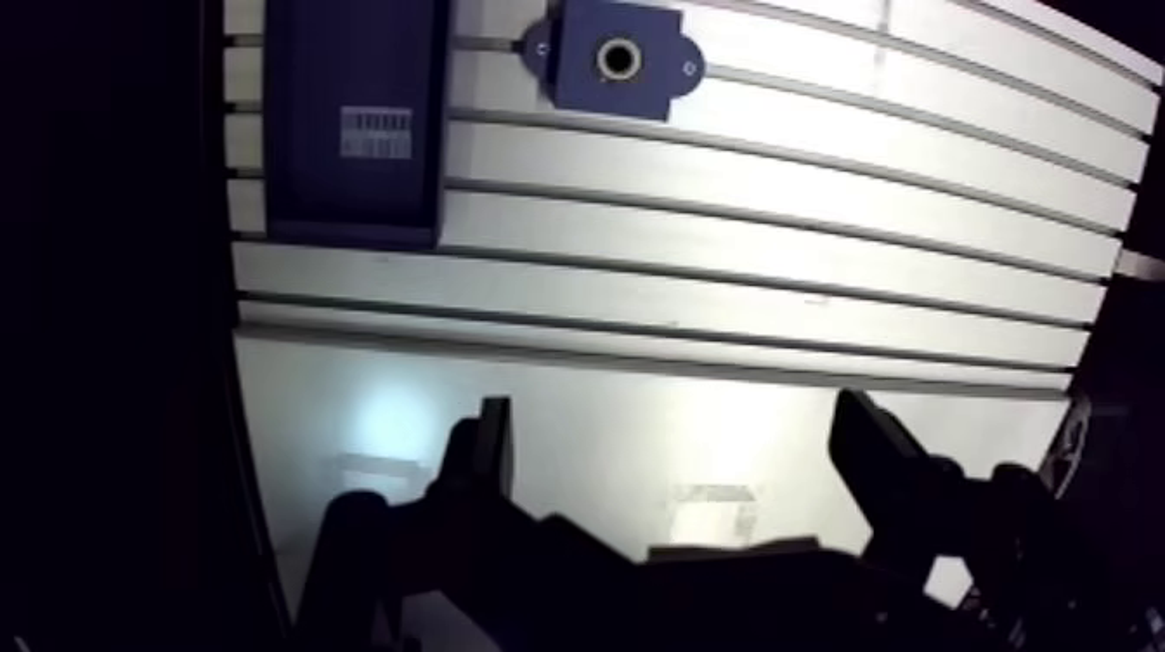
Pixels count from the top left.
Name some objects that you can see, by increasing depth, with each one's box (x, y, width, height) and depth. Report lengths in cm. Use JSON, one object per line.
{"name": "blue mounting block", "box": [522, 0, 184, 121], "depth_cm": 39.3}
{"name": "blue mounting block", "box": [264, 0, 187, 248], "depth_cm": 41.8}

